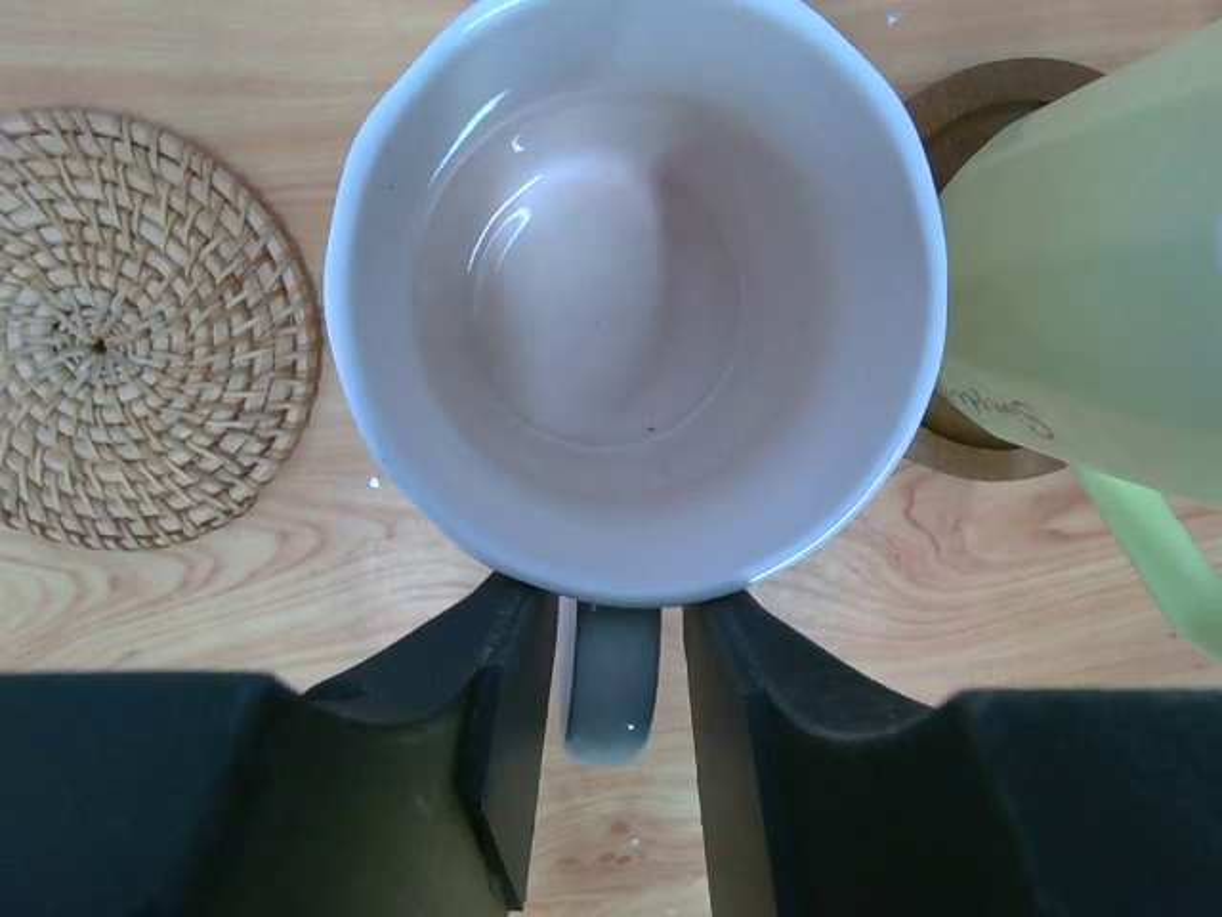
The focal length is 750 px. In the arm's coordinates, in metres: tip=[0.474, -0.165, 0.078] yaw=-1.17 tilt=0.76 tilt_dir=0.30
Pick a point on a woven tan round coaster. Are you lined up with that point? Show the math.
Woven tan round coaster: pixel (134, 325)
Where the gripper would land, going straight down: (619, 558)
Gap right in the picture ≈ -0.117 m
Gap up in the picture ≈ 0.045 m
Picture right, in the arm's axes = (cos(yaw), sin(yaw)) = (cos(-1.17), sin(-1.17)) = (0.390, -0.921)
Picture up, in the arm's axes = (-sin(yaw), cos(yaw)) = (0.921, 0.390)
Move = gap right * picture right + gap up * picture up = -0.117 * (0.390, -0.921) + 0.045 * (0.921, 0.390) = (-0.004, 0.125) m
Target = tip + move = (0.474, -0.165) + (-0.004, 0.125) = (0.470, -0.040) m
Distance to move = sqrt((-0.004)^2 + 0.125^2) = 0.125 m
Lined up (within 0.02 m)? 0.125 >= 0.02, so no
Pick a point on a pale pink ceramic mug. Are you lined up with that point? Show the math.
Pale pink ceramic mug: pixel (631, 287)
Where the gripper would land, going straight down: (619, 558)
Gap right in the picture ≈ 0.002 m
Gap up in the picture ≈ 0.054 m
Picture right, in the arm's axes = (cos(yaw), sin(yaw)) = (cos(-1.17), sin(-1.17)) = (0.390, -0.921)
Picture up, in the arm's axes = (-sin(yaw), cos(yaw)) = (0.921, 0.390)
Move = gap right * picture right + gap up * picture up = 0.002 * (0.390, -0.921) + 0.054 * (0.921, 0.390) = (0.051, 0.019) m
Target = tip + move = (0.474, -0.165) + (0.051, 0.019) = (0.525, -0.146) m
Distance to move = sqrt(0.051^2 + 0.019^2) = 0.054 m
Lined up (within 0.02 m)? 0.054 >= 0.02, so no
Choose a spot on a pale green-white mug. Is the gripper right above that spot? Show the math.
Pale green-white mug: pixel (1089, 251)
Where the gripper would land, going straight down: (619, 558)
Gap right in the picture ≈ 0.065 m
Gap up in the picture ≈ 0.056 m
Picture right, in the arm's axes = (cos(yaw), sin(yaw)) = (cos(-1.17), sin(-1.17)) = (0.390, -0.921)
Picture up, in the arm's axes = (-sin(yaw), cos(yaw)) = (0.921, 0.390)
Move = gap right * picture right + gap up * picture up = 0.065 * (0.390, -0.921) + 0.056 * (0.921, 0.390) = (0.077, -0.038) m
Target = tip + move = (0.474, -0.165) + (0.077, -0.038) = (0.551, -0.203) m
Distance to move = sqrt(0.077^2 + (-0.038)^2) = 0.086 m
Lined up (within 0.02 m)? 0.086 >= 0.02, so no
